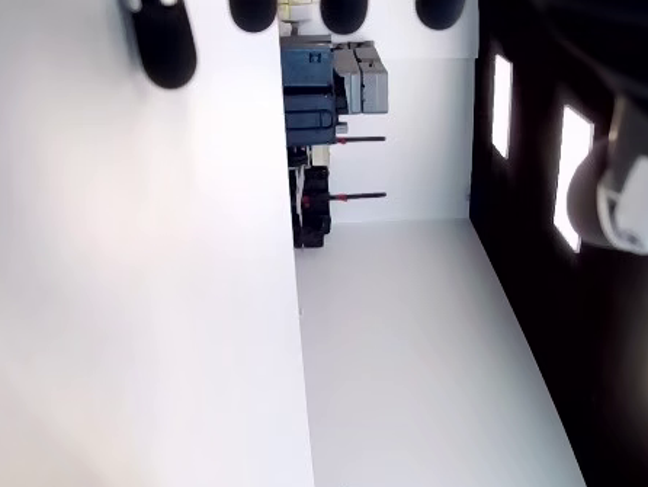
how far away is the spot at (217,108) from the camera in this shot
Round it.
Looking through the camera, the spot at (217,108) is about 0.2 m away.
Compute the depth of the spot at (246,346) in camera coordinates. Round it.
The distance from the camera to the spot at (246,346) is 0.3 m.
Is distance camera to the spot at (448,275) smaller than 2 m?
no
